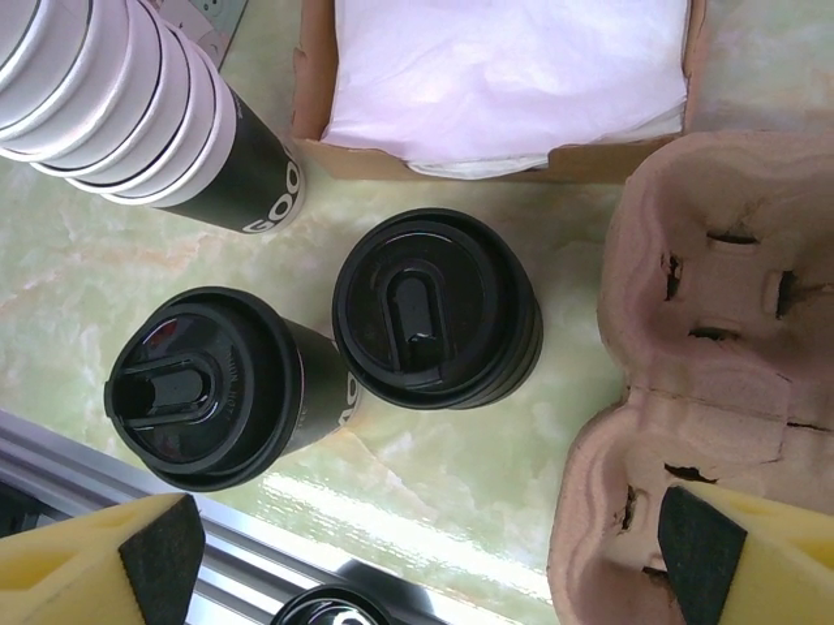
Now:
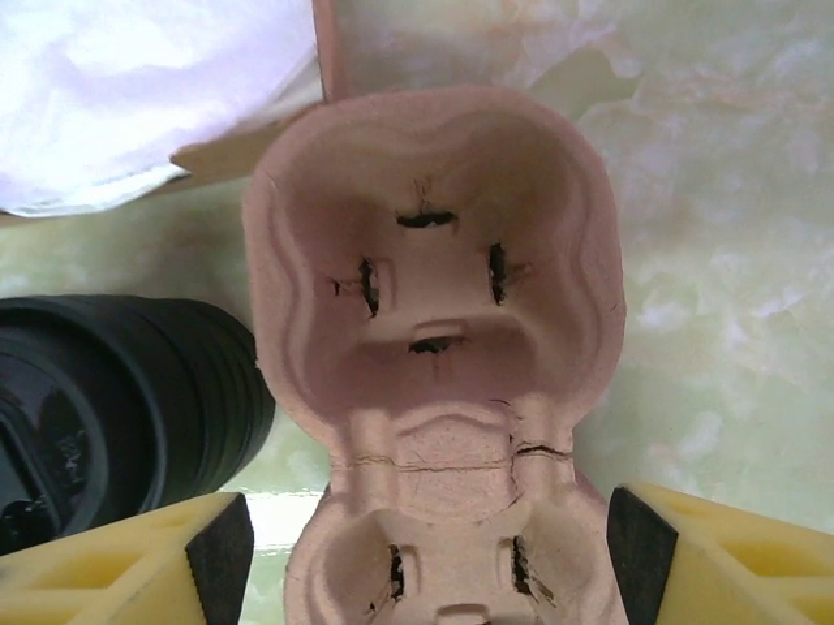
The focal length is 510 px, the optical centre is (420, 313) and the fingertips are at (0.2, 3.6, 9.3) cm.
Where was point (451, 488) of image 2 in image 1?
[731, 426]
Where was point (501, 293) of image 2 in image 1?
[781, 310]
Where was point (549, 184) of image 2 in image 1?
out of view
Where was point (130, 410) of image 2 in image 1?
[507, 301]
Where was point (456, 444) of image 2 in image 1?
[744, 393]
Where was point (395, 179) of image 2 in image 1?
[731, 196]
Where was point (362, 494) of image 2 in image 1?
[647, 415]
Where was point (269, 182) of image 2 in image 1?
[650, 172]
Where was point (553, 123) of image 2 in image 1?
out of view
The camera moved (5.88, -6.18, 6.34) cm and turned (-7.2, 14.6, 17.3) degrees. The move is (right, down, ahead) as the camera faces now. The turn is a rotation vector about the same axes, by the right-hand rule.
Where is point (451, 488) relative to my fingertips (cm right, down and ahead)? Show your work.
Same point in image 1: (731, 426)
Lens distortion: small
With the camera's turn undone = (731, 426) rotated by (7.2, -14.6, -17.3) degrees = (581, 285)
Disparity in y = 285 - 488 = -203 px
Pixels from centre = 285 - 313 = -28 px
Depth = (focal length × move down - pixels from centre × move ahead) / disparity = (510 × (-6.18) - (-28) × 6.34) / (-203) = (-3151.8 - (-177.52)) / (-203) = -2974.28 / (-203) = 14.7 cm
Right of the camera = (x - centre x) × depth / focal length = (451 - 420) × 14.7 / 510 = 0.9 cm
Down from the camera = (y - centre y) × depth / focal length = (488 - 313) × 14.7 / 510 = 5.0 cm
From the fingertips = (right, down, depth) - fingertips = (0.9, 5.0, 14.7) - (0.2, 3.6, 9.3) = (0.7, 1.4, 5.4) cm
Between the fingers? no
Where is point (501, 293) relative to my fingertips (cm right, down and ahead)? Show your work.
Same point in image 1: (781, 310)
Lens distortion: small
With the camera's turn undone = (781, 310) rotated by (7.2, -14.6, -17.3) degrees = (595, 173)
Disparity in y = 173 - 293 = -120 px
Pixels from centre = 173 - 313 = -140 px
Depth = (focal length × move down - pixels from centre × move ahead) / disparity = (510 × (-6.18) - (-140) × 6.34) / (-120) = (-3151.8 - (-887.6)) / (-120) = -2264.2 / (-120) = 18.9 cm
Right of the camera = (x - centre x) × depth / focal length = (501 - 420) × 18.9 / 510 = 3.0 cm
Down from the camera = (y - centre y) × depth / focal length = (293 - 313) × 18.9 / 510 = -0.7 cm
From the fingertips = (right, down, depth) - fingertips = (3.0, -0.7, 18.9) - (0.2, 3.6, 9.3) = (2.8, -4.3, 9.6) cm
Between the fingers? no
